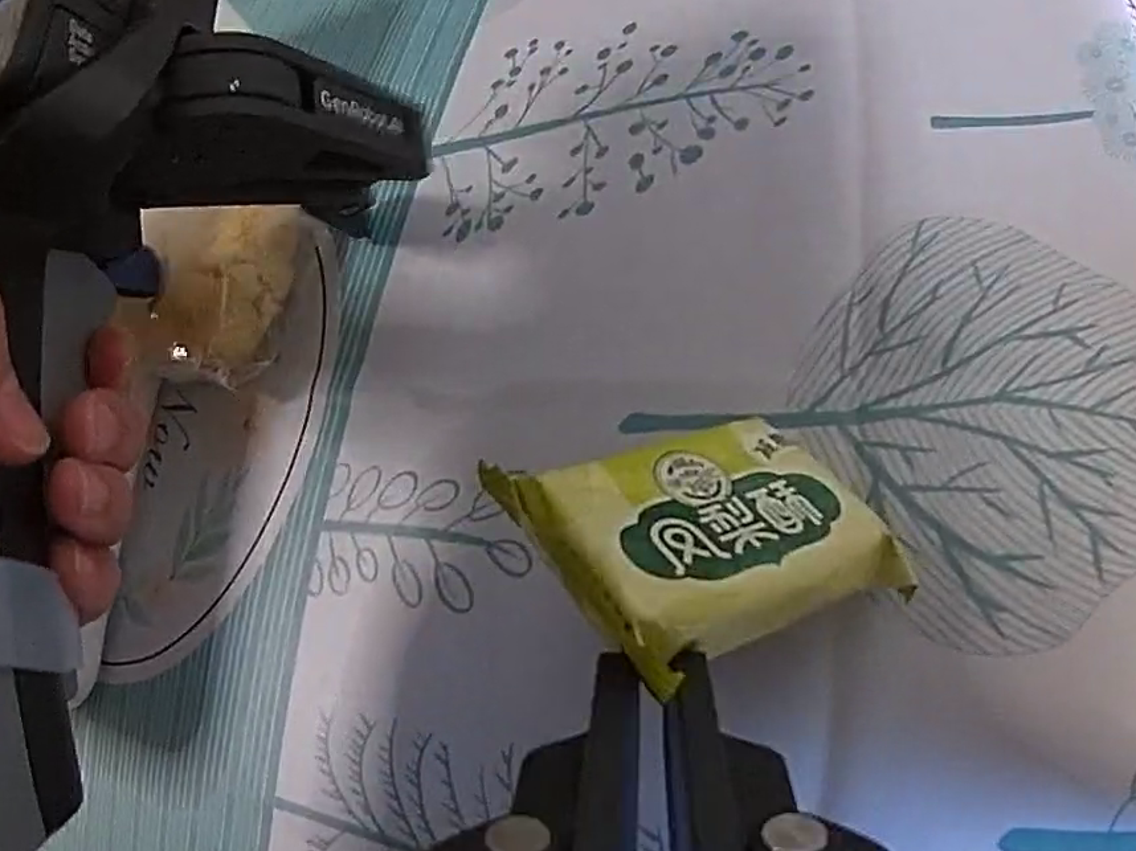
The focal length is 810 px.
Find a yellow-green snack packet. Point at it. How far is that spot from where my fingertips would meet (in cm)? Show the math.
Where the fingertips would meet: pixel (653, 688), depth ≈ 12.9 cm
Yellow-green snack packet: pixel (736, 547), depth ≈ 12.8 cm
Forward = object depth - fingertip depth = 12.8 - 12.9 = -0.1 cm
Right of the fingertips ≈ 1.3 cm
Down from the fingertips ≈ -2.3 cm
Distance = √(forward² + right² + down²) = √((-0.1)² + 1.3² + (-2.3)²) = 2.6 cm
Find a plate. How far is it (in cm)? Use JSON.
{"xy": [285, 479], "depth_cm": 23.5}
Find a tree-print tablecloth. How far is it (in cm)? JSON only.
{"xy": [908, 81], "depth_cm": 19.9}
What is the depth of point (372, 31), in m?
0.30
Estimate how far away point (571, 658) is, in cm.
18.4
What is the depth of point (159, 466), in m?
0.26
